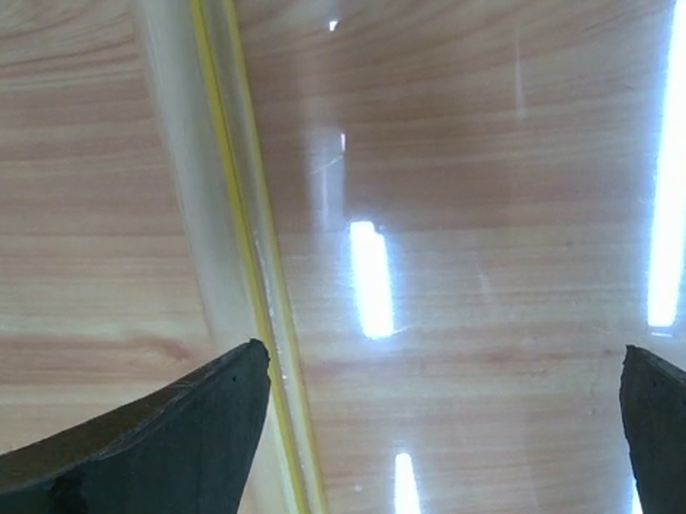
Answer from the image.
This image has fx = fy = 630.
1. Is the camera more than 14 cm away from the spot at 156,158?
yep
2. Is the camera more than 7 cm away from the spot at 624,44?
yep
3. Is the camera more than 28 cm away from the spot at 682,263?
nope
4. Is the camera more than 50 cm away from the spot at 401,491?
nope
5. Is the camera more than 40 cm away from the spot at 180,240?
nope
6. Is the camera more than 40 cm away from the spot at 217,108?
nope
